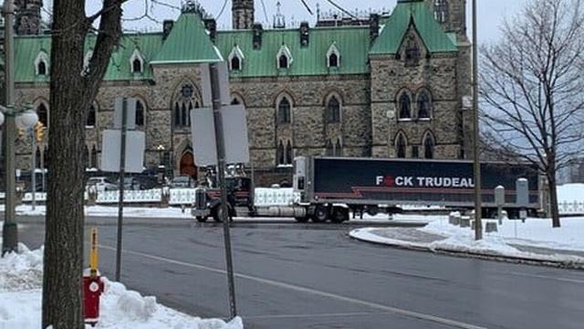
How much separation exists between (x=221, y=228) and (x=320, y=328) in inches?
1152

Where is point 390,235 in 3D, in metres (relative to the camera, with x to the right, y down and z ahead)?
(3.66, 2.61, 34.03)

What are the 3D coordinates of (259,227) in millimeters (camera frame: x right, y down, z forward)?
(-1465, 2838, 41250)

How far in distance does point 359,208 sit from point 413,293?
37.6 m

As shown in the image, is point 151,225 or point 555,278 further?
point 151,225

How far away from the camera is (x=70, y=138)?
7.79 metres

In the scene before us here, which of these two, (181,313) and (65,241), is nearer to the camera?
(65,241)

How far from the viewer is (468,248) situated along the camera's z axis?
26.8 meters

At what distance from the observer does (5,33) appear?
19.4 m

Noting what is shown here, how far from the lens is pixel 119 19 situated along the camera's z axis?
27.0 feet

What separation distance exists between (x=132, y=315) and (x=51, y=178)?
4344 mm

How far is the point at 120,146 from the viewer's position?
14.4 m

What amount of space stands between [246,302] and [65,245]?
698cm

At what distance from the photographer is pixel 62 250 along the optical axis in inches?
306

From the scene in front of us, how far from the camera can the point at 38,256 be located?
729 inches

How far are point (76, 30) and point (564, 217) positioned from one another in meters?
45.0

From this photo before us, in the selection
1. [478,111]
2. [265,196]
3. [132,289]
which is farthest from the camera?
[265,196]

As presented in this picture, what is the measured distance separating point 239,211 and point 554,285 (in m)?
33.7

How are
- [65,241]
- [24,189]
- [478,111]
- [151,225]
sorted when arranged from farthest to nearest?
[24,189], [151,225], [478,111], [65,241]

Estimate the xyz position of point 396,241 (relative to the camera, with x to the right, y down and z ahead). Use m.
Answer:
(3.50, 2.56, 30.81)

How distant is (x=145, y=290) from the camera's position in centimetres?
1611

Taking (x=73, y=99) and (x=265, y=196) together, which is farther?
(x=265, y=196)

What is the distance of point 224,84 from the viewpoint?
11.2 metres
